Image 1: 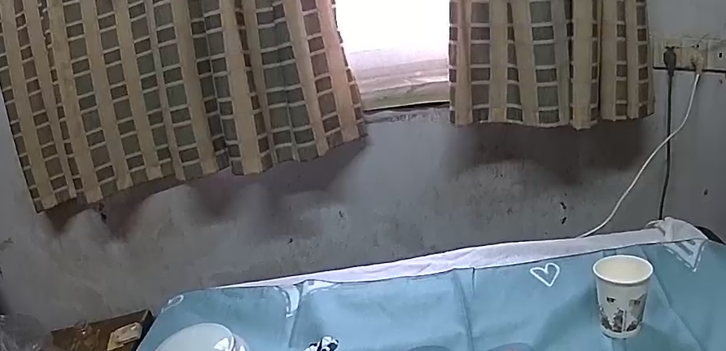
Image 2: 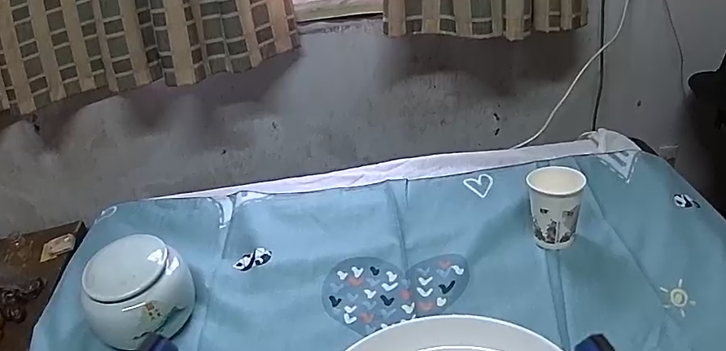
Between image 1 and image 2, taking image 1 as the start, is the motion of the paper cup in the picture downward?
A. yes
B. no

B

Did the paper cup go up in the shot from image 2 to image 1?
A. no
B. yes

A

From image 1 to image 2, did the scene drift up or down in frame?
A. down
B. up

B

